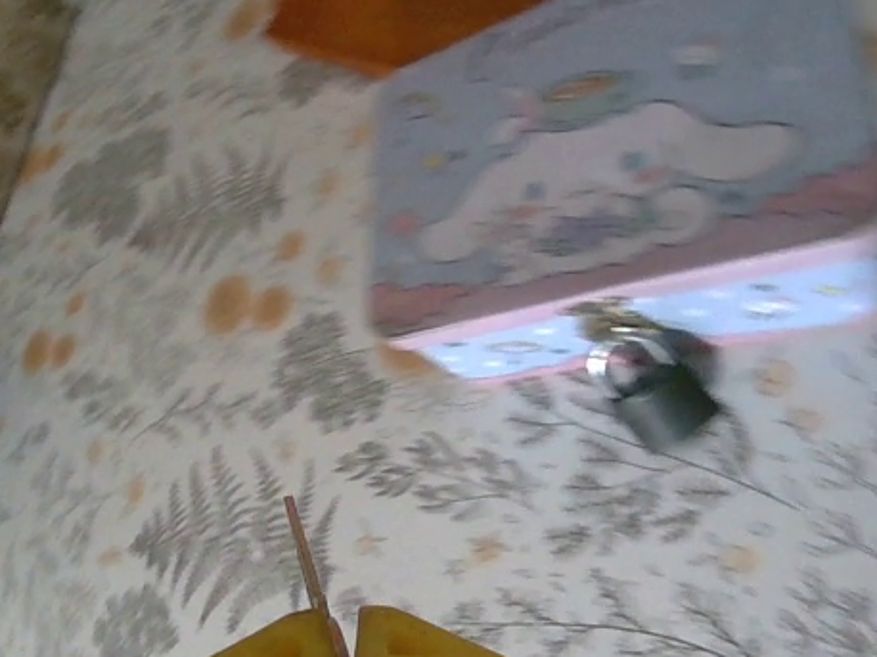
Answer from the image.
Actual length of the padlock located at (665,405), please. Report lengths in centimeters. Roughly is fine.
Approx. 5 centimeters.
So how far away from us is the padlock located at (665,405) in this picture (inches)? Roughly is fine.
Approx. 11 inches.
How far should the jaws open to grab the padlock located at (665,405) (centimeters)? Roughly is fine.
Approx. 3 centimeters.
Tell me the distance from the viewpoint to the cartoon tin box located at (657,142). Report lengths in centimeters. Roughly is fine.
Approx. 25 centimeters.
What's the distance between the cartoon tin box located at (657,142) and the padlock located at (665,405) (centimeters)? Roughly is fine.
Approx. 9 centimeters.
